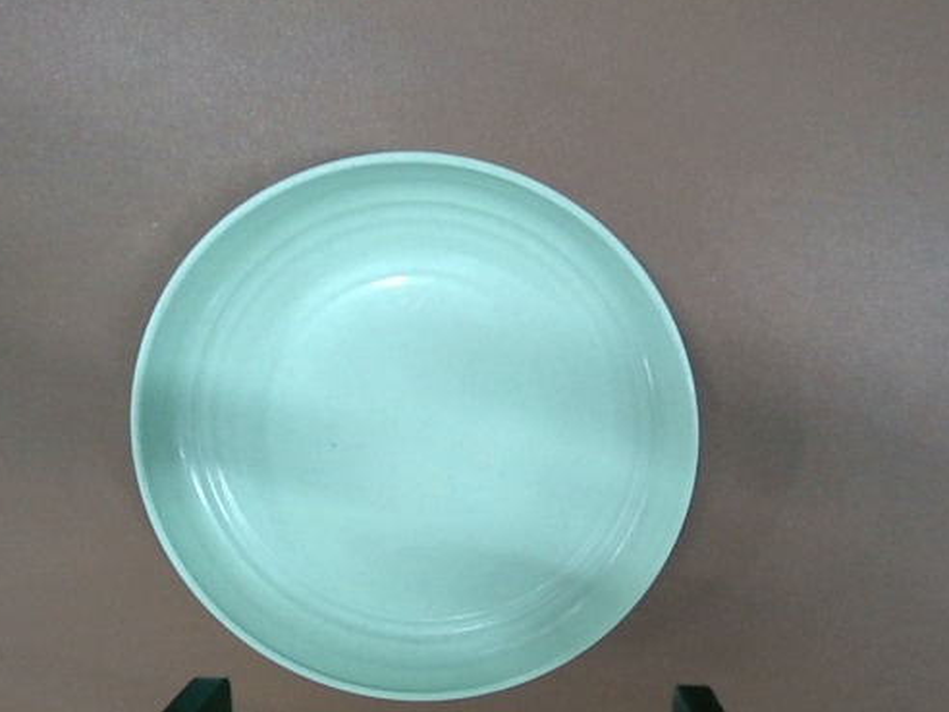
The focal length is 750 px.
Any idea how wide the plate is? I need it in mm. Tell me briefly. About 197 millimeters across.
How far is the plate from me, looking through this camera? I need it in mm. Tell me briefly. 283 millimeters from the camera.
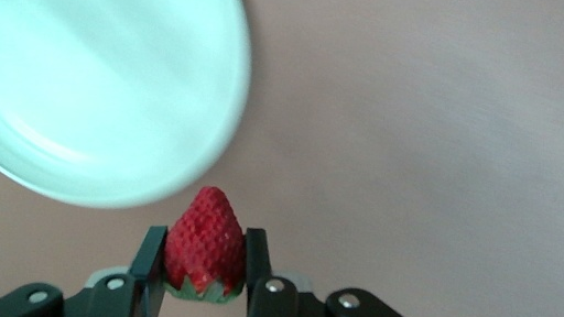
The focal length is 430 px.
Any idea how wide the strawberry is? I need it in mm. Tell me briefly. About 27 millimeters across.
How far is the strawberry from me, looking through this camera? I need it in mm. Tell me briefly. 137 millimeters from the camera.
